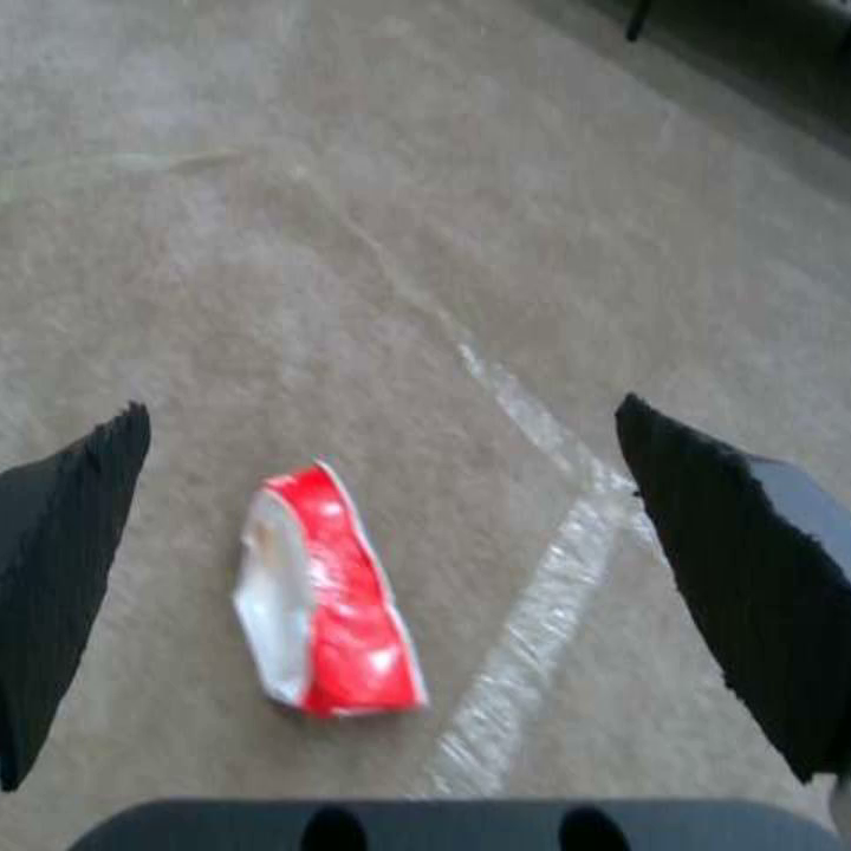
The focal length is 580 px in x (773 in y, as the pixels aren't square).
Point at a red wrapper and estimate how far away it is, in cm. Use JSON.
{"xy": [327, 597], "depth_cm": 35.7}
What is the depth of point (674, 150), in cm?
99.4
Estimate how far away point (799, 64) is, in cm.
143.8
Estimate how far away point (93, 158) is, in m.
0.647
